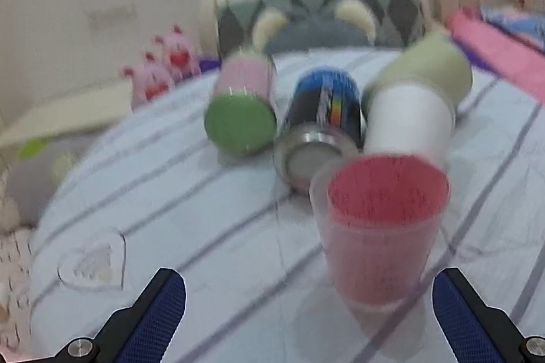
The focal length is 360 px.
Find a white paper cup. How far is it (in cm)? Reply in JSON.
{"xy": [410, 117], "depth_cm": 23.9}
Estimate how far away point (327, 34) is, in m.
0.951
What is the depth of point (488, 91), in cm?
38.1
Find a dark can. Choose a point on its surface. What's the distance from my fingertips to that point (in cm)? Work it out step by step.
Where the fingertips would meet: pixel (305, 268), depth: about 13.1 cm
Dark can: pixel (322, 129), depth: about 24.5 cm
Ahead = object depth - fingertip depth = 24.5 - 13.1 = 11.4 cm
Right of the fingertips: about 1.1 cm
Down from the fingertips: about -6.5 cm
Total distance = sqrt(ahead^2 + right^2 + down^2) = sqrt(11.4^2 + 1.1^2 + (-6.5)^2) = 13.2 cm
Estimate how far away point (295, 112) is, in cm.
27.1
